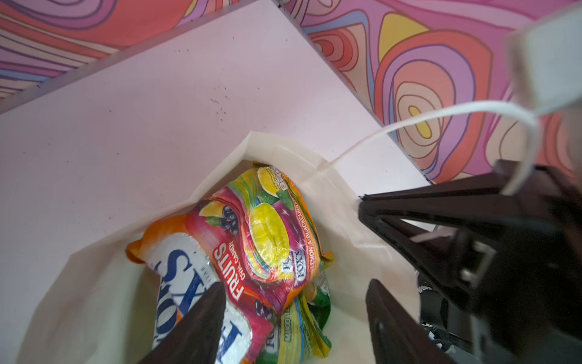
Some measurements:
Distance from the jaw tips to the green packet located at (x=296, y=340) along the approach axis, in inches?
1.4 inches
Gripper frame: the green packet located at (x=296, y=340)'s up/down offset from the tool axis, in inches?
down 4.1 inches
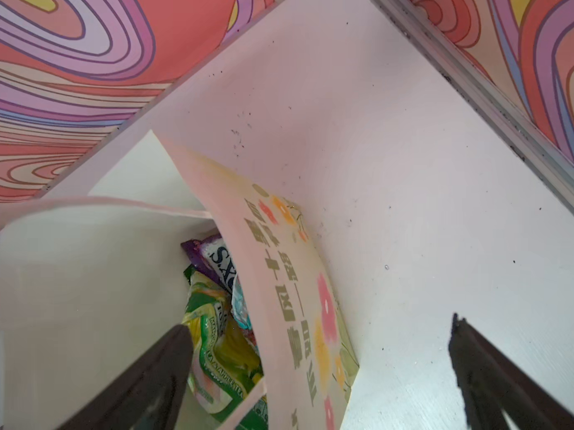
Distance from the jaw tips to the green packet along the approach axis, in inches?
2.9 inches
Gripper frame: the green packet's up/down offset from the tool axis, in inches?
down 5.6 inches
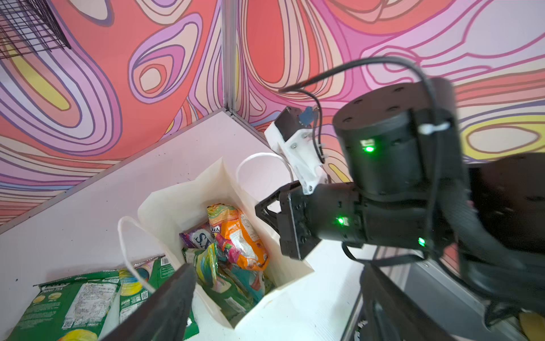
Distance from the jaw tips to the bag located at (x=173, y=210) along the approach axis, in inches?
8.0 inches
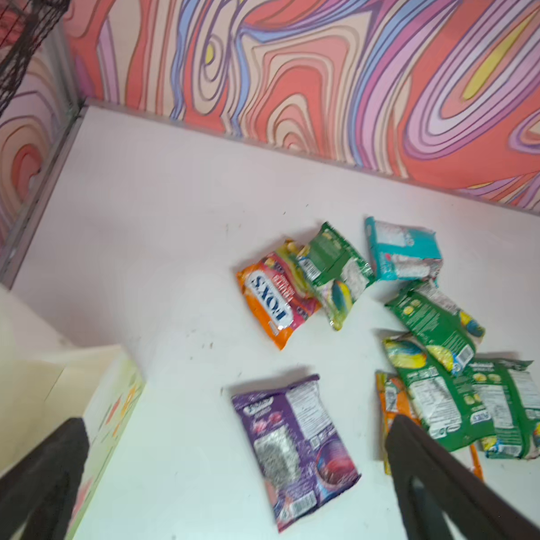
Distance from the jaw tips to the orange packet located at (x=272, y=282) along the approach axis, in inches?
14.3 inches
